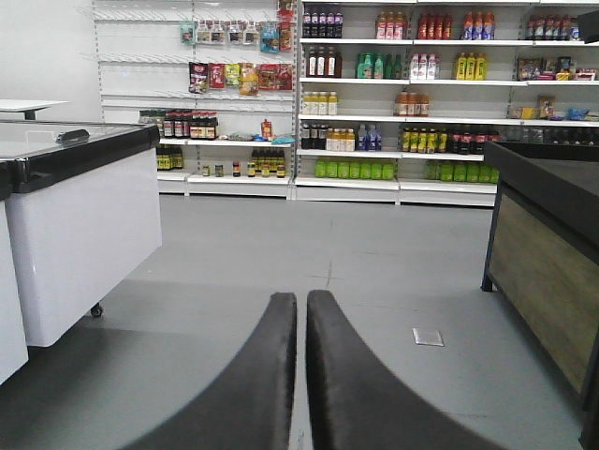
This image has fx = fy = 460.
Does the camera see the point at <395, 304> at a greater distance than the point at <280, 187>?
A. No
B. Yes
A. No

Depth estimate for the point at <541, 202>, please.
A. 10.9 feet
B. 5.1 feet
B. 5.1 feet

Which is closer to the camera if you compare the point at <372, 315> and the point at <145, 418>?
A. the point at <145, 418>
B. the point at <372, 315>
A. the point at <145, 418>

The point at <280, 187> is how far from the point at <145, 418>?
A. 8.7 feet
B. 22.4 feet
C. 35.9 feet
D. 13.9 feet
A. 8.7 feet

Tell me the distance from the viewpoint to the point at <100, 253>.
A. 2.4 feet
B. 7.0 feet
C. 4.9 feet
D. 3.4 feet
C. 4.9 feet

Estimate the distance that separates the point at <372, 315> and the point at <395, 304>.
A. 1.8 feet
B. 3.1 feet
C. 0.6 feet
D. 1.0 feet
C. 0.6 feet

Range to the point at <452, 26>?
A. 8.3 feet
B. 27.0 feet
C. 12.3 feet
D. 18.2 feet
C. 12.3 feet

